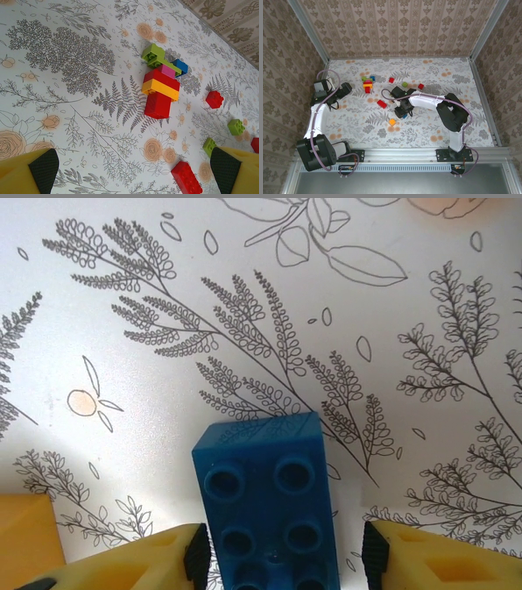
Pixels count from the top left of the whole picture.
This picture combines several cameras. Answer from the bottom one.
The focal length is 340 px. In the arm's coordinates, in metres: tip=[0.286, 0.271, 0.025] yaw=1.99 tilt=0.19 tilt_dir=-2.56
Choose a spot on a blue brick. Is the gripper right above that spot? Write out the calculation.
Blue brick: at (264, 497)
Where the gripper would land: (287, 538)
Error right in the image ≈ -0.005 m
Error up in the image ≈ 0.015 m
Image right, in the arm's axes = (cos(yaw), sin(yaw)) = (cos(1.99), sin(1.99)) = (-0.407, 0.913)
Image up, in the arm's axes = (-sin(yaw), cos(yaw)) = (-0.913, -0.407)
Move = error right × image right + error up × image up = -0.005 × (-0.407, 0.913) + 0.015 × (-0.913, -0.407) = (-0.012, -0.011) m
Goal = tip + move = (0.286, 0.271) + (-0.012, -0.011) = (0.274, 0.260) m
Distance to move = √((-0.012)² + (-0.011)²) = 0.016 m
Lined up (within 0.02 m)? 0.016 < 0.02, so yes
